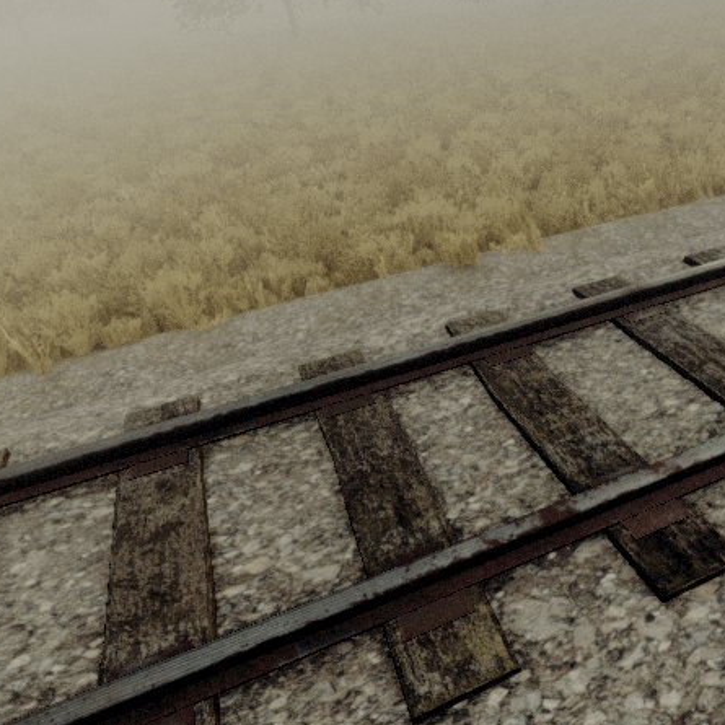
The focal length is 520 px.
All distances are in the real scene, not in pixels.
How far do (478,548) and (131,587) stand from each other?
1.73 meters

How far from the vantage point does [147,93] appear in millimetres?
18771

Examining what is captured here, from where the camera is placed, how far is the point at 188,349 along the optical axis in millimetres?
4828

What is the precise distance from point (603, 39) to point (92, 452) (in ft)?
70.7

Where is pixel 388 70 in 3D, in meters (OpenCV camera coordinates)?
(0.91, -9.48, 16.57)

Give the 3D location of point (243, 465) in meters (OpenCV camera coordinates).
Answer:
(-0.72, 0.63, 3.40)

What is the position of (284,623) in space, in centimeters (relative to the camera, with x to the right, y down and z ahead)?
(-31, 110, 231)

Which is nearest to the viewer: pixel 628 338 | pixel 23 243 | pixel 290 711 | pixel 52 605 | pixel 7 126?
pixel 290 711

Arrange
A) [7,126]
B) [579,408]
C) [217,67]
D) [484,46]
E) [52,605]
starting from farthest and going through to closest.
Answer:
[217,67] → [484,46] → [7,126] → [579,408] → [52,605]

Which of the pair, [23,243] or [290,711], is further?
[23,243]

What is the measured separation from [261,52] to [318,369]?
25.4 m

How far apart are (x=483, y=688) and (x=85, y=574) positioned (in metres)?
2.10

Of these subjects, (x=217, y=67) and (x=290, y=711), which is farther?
(x=217, y=67)

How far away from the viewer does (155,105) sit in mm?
15549

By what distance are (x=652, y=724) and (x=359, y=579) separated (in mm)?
1374

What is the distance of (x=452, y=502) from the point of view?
9.54ft

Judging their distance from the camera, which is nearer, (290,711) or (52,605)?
(290,711)

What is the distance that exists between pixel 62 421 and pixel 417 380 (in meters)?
2.59

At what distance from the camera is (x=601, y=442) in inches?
118

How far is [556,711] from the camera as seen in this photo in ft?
6.74

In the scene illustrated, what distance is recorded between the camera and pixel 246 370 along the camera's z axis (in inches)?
166

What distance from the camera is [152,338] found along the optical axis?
527cm

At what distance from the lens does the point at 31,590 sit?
2938 millimetres
